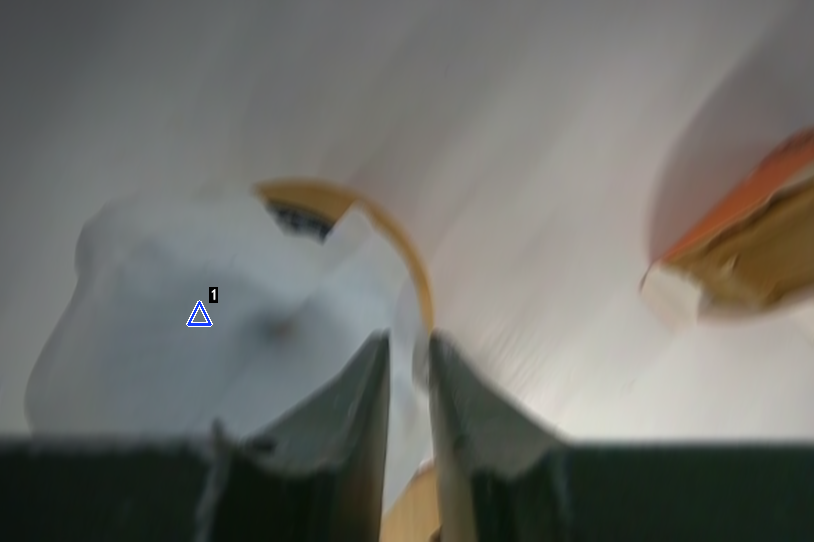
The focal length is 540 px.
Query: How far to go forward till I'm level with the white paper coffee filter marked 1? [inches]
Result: 0.6in.
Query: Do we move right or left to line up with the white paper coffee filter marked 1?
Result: Left.
